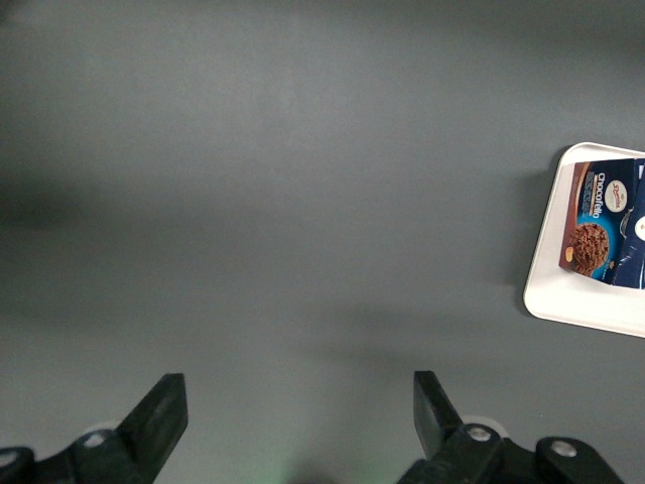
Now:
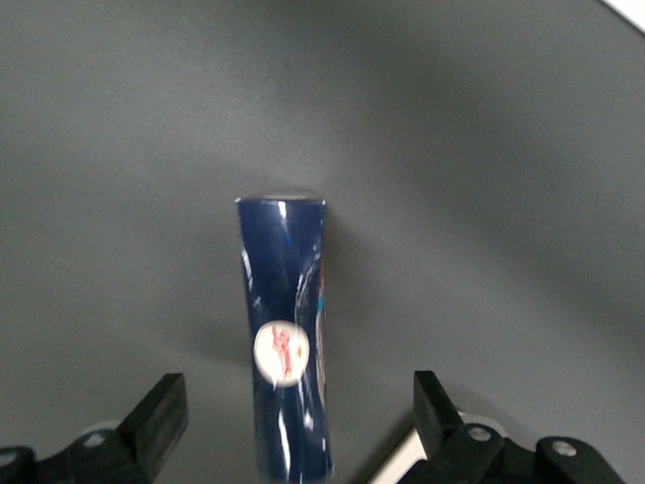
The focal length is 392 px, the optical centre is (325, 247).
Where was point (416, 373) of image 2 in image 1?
on the gripper
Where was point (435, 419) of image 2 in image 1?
on the gripper
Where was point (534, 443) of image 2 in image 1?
on the gripper
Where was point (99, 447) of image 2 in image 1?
on the gripper
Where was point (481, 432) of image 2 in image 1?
on the gripper
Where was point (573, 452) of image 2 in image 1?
on the gripper
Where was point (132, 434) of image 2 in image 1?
on the gripper
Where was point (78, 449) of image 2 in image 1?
on the gripper
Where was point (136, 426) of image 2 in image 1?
on the gripper
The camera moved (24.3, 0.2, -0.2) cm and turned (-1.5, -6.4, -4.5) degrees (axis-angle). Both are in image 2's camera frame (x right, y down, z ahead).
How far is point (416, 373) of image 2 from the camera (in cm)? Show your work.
Match in image 1: it moves with the camera, so can't triangulate
Depth ≈ 14.3 cm
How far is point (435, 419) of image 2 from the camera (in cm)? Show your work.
Match in image 1: it moves with the camera, so can't triangulate
Depth ≈ 11.5 cm
